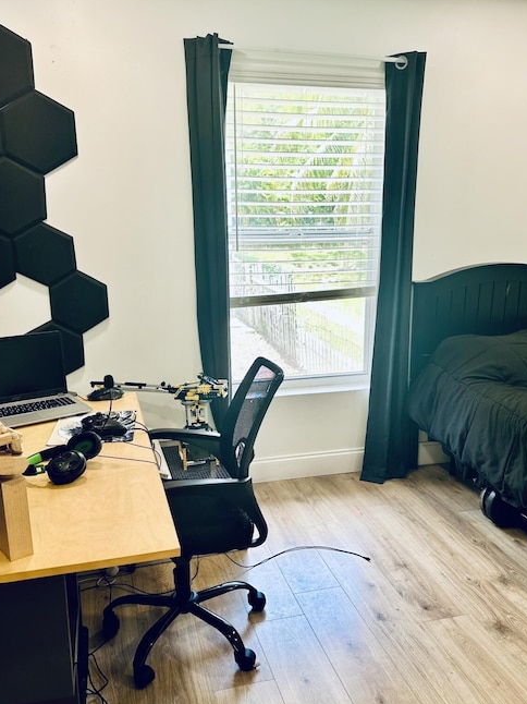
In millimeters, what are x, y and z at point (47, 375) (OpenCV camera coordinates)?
(-928, 101, 2709)

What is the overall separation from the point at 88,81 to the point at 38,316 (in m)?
1.12

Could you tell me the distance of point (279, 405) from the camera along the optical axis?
3512mm

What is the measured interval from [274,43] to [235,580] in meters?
2.54

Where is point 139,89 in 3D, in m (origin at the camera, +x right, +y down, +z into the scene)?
(-0.58, -1.23, 2.96)

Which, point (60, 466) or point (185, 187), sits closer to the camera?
point (60, 466)

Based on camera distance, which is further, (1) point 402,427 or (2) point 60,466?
(1) point 402,427

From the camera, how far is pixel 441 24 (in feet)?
10.8

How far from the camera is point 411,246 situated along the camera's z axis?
134 inches

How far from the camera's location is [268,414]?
3512mm

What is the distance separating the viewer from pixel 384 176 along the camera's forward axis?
3.30 m

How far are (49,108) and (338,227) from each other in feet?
5.09

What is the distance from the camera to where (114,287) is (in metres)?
3.10

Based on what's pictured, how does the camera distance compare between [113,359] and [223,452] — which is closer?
[223,452]

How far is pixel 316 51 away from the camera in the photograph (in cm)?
314

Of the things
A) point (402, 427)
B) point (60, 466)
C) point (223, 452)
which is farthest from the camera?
point (402, 427)

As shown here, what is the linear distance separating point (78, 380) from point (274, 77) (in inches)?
71.4

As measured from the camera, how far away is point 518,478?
274cm

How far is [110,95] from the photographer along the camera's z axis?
9.62 ft

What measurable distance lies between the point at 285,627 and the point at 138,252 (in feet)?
6.05

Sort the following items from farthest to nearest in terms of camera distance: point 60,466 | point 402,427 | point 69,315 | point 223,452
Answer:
point 402,427 → point 69,315 → point 223,452 → point 60,466

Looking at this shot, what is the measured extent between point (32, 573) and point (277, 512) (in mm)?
1904

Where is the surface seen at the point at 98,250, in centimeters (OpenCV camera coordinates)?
(-80, -49, 305)
